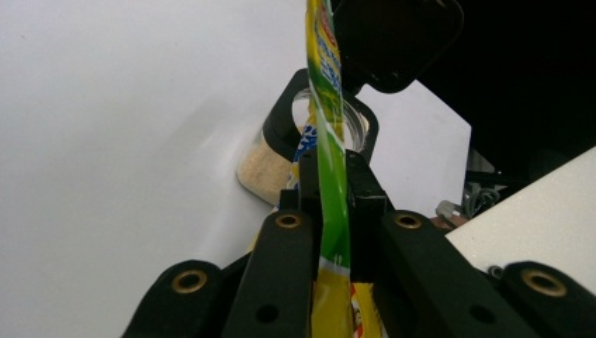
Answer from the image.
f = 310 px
**Question:** Is the point at (x=447, y=302) less than 0.07 m away from where the picture was taken? Yes or no?
**Answer:** Yes.

**Question:** Is the point at (x=21, y=195) less than 0.45 m away from where the picture was taken? Yes or no?
**Answer:** Yes.

**Question:** Is the point at (x=93, y=48) less than 0.6 m away from where the picture was taken? Yes or no?
**Answer:** Yes.

**Question:** Is the point at (x=23, y=49) less than 0.12 m away from where the picture was taken? Yes or no?
**Answer:** No.

**Question:** Is the point at (x=177, y=34) less than 0.2 m away from where the picture was taken? Yes or no?
**Answer:** No.

**Question:** Is the point at (x=69, y=207) less than 0.09 m away from where the picture was taken? Yes or no?
**Answer:** No.

